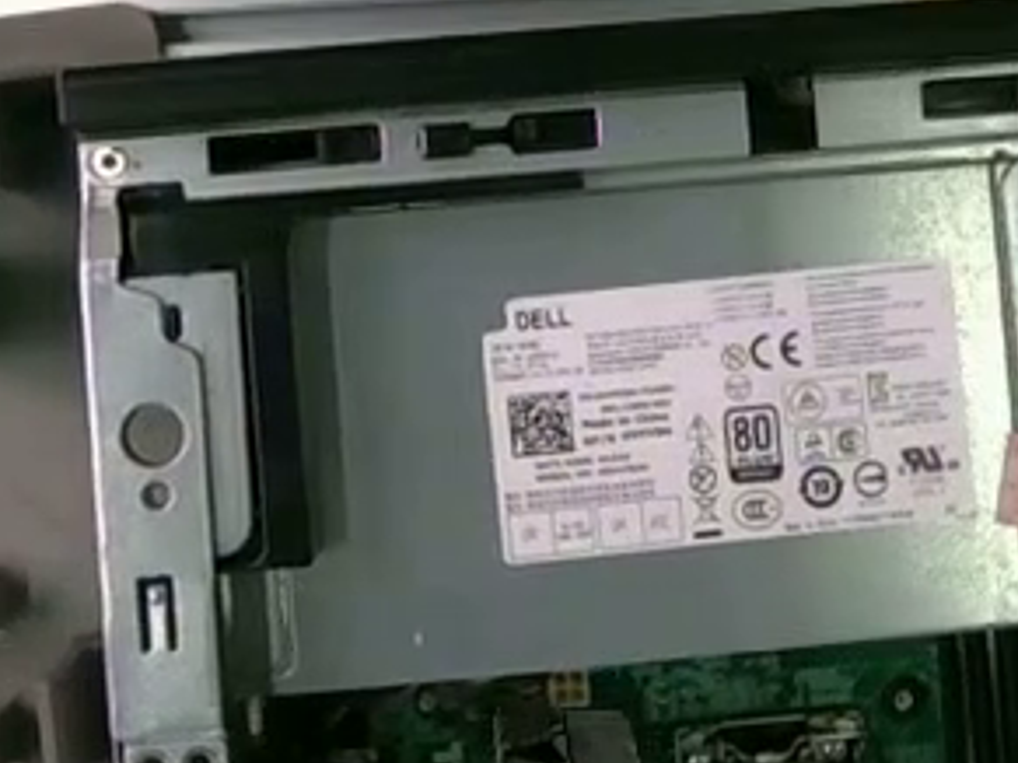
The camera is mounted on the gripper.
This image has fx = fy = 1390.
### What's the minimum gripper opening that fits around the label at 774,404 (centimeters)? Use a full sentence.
The label at 774,404 measures 4 cm across.

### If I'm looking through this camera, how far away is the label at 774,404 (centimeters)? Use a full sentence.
The label at 774,404 appears at a camera distance of 22 cm.

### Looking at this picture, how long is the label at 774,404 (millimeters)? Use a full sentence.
Based on the photo, the length of the label at 774,404 is estimated at 76 mm.

